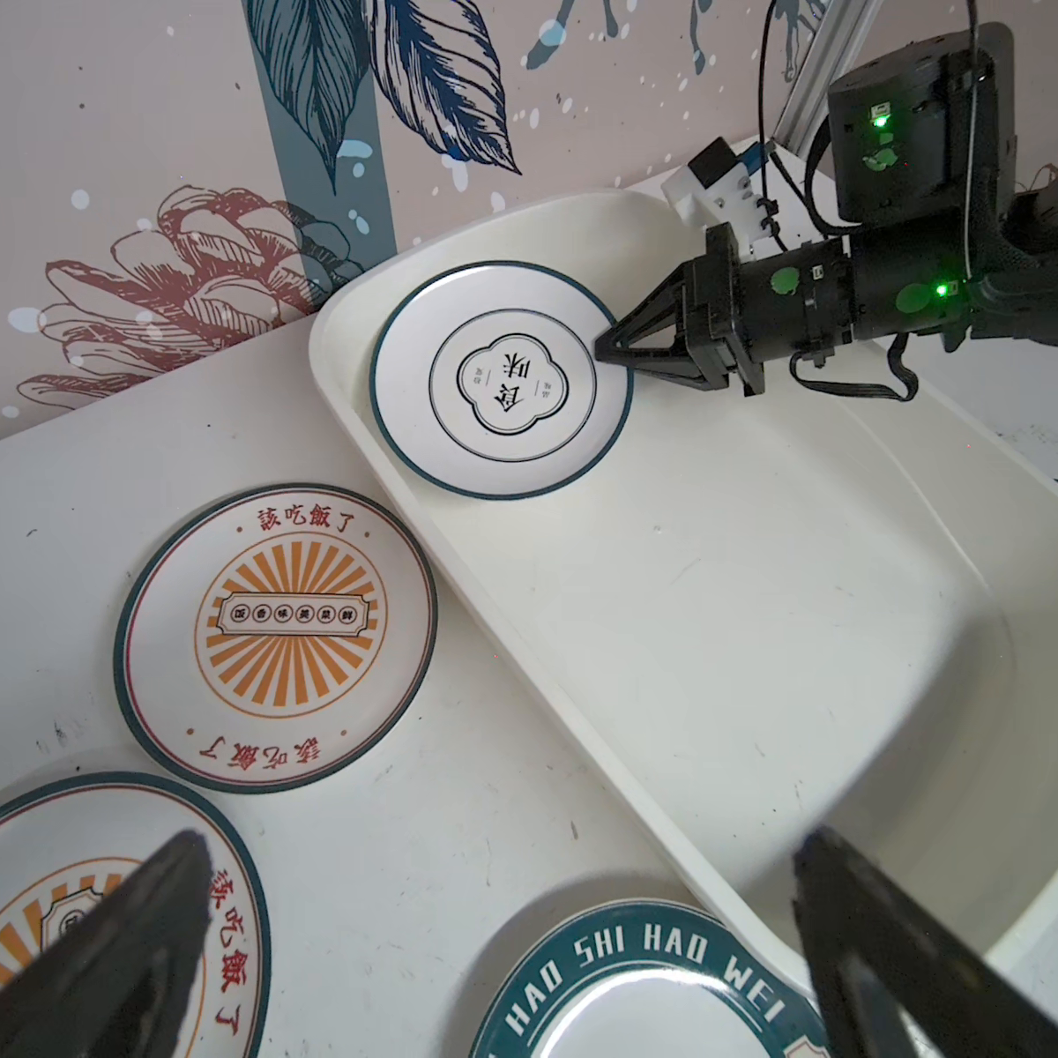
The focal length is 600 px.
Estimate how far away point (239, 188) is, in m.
0.42
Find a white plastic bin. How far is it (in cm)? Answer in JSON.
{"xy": [814, 614], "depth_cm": 39.4}
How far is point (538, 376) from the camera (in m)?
0.46
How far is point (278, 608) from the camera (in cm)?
36.4
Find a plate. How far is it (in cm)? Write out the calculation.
Location: (496, 402)
Edge pixels: (461, 267), (535, 494)
Apparent size = √((535 − 461)² + (494 − 267)²) = 239 px
Physical size ≈ 17.4 cm
Depth = focal length × physical size / apparent size = 600 × 17.4 / 239 = 43.7 cm
